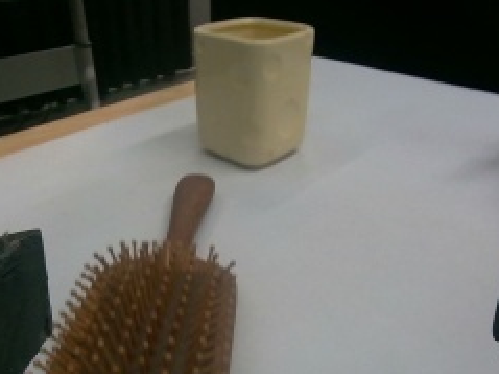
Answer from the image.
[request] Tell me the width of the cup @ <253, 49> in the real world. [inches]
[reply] 3.8 inches
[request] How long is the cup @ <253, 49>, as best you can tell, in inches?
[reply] 5.5 inches
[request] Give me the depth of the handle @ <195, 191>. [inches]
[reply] 13.3 inches
